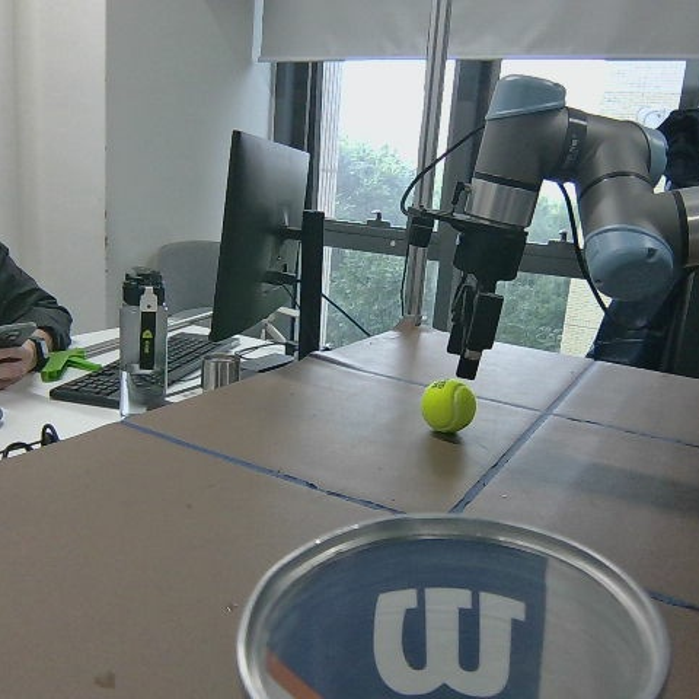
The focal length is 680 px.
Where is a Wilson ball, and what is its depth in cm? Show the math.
Pixel: (447, 404)
Endpoints: (421, 406), (475, 406)
Apparent size = 475 - 421 = 54 px
Physical size ≈ 6.5 cm
Depth = focal length × physical size / apparent size = 680 × 6.5 / 54 = 81.9 cm
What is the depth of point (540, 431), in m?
0.869
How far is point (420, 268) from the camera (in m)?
1.406
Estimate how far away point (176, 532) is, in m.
0.548
